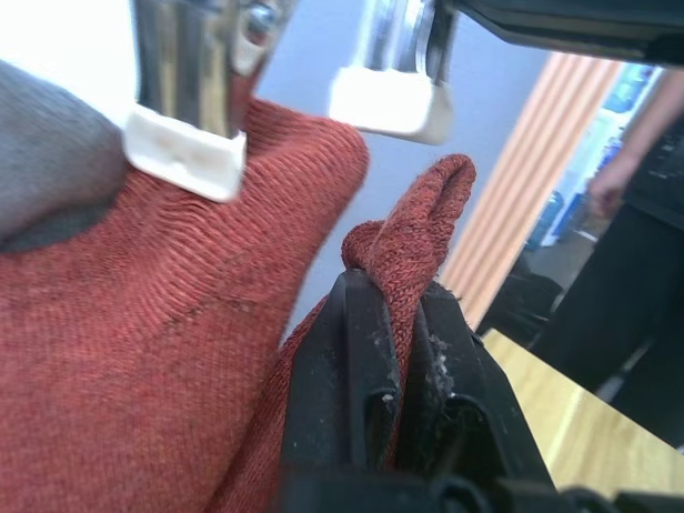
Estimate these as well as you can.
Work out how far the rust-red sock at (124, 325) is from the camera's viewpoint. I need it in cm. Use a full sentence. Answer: Looking through the camera, the rust-red sock at (124, 325) is about 7 cm away.
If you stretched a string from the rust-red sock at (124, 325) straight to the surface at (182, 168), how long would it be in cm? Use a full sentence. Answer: The real-world distance between the rust-red sock at (124, 325) and the surface at (182, 168) is approximately 3 cm.
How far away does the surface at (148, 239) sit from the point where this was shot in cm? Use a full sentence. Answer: The picture puts the surface at (148, 239) at a depth of 7 cm.
